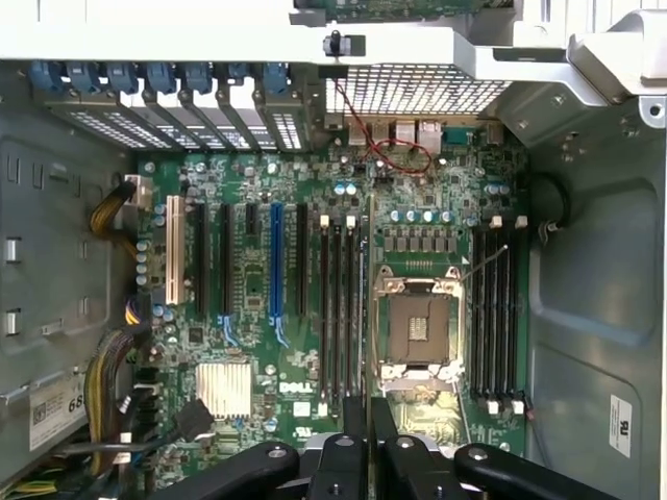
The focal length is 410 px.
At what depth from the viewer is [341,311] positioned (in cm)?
33.7

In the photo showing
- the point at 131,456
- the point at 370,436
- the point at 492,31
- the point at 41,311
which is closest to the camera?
the point at 370,436

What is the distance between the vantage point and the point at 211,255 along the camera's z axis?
338mm

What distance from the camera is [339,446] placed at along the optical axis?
0.327 ft

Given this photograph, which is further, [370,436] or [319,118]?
[319,118]

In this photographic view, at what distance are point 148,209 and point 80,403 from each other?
0.151 metres

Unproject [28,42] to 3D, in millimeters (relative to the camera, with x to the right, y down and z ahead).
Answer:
(-137, -96, 184)

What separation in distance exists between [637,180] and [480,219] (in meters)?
0.133

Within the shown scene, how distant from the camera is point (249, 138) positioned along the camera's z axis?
29.8 cm

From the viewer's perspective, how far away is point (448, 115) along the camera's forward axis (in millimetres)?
301

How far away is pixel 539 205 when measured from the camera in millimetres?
325

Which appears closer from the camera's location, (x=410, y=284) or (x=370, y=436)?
(x=370, y=436)

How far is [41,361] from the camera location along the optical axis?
237 millimetres

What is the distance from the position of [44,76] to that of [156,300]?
7.06 inches

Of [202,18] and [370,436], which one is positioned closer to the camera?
[370,436]

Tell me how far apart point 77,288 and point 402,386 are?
0.248 metres

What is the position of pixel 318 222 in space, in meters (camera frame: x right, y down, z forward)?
(-0.012, -0.027, 0.339)

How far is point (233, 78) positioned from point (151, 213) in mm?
158

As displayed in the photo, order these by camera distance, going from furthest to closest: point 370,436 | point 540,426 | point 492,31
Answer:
point 492,31 → point 540,426 → point 370,436

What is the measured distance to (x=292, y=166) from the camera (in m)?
0.339

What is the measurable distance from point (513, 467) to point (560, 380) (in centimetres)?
24.6

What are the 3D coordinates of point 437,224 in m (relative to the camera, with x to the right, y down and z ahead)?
(0.086, -0.025, 0.339)

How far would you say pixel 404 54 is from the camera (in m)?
0.186
